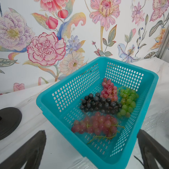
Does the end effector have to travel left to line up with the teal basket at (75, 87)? Yes
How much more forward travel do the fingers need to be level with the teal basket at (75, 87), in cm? Approx. 25 cm
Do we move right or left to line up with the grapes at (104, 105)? Right
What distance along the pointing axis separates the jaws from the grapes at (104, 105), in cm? Approx. 20 cm
